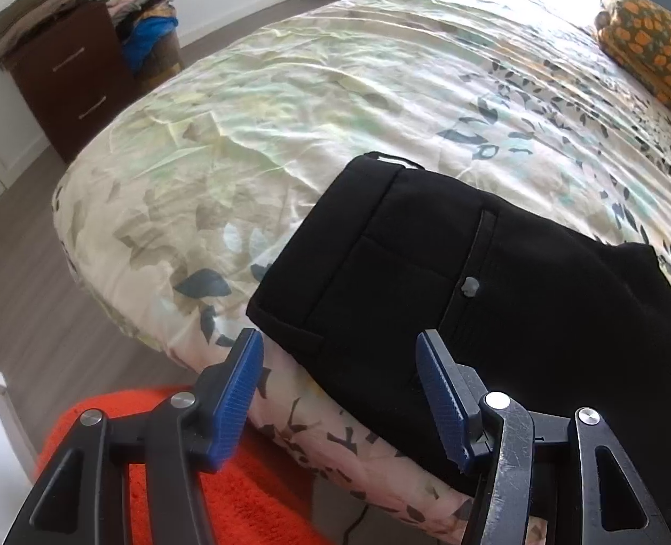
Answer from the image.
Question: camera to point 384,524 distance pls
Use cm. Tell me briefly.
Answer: Close to 50.4 cm.

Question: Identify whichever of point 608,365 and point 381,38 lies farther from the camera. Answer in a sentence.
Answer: That's point 381,38.

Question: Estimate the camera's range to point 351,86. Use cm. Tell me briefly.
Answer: 36.4 cm.

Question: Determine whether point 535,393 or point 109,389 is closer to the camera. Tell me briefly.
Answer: Point 535,393, I think.

